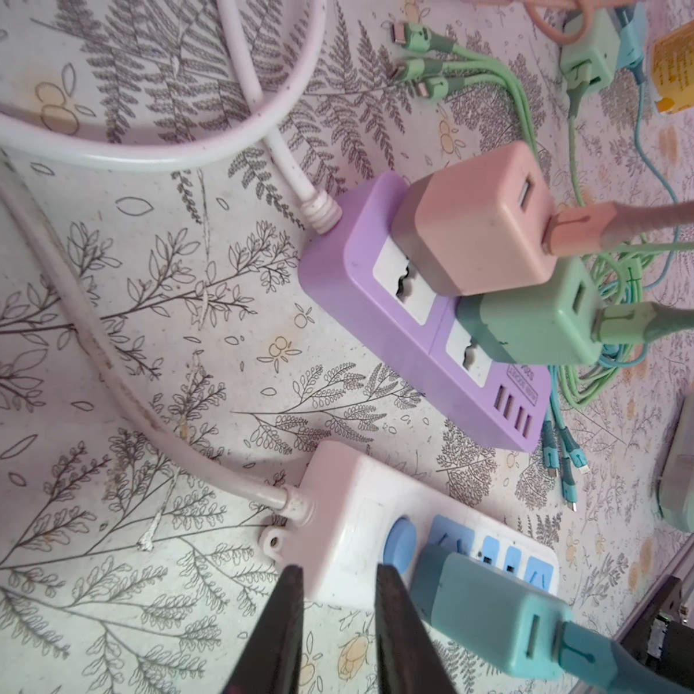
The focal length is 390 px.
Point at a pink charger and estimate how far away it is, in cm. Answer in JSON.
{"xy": [475, 221], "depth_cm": 12.2}
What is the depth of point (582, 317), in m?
0.15
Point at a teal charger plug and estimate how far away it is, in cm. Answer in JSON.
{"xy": [481, 606], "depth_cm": 13.8}
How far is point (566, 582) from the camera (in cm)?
31.2
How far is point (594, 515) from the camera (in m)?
0.34
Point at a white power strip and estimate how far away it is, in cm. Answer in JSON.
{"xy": [344, 528], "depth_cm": 13.8}
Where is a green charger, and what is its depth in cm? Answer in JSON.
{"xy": [530, 318], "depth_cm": 14.8}
